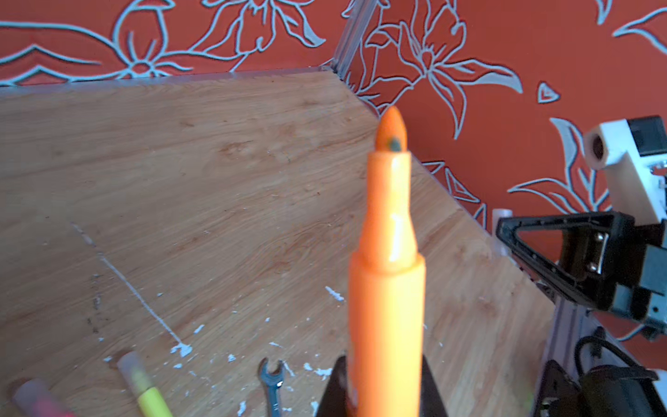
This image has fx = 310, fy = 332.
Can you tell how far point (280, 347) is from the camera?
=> 0.365 m
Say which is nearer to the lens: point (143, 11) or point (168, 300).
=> point (168, 300)
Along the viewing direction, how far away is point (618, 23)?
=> 0.445 m
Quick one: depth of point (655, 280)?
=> 0.174 m
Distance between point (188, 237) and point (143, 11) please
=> 0.319 m
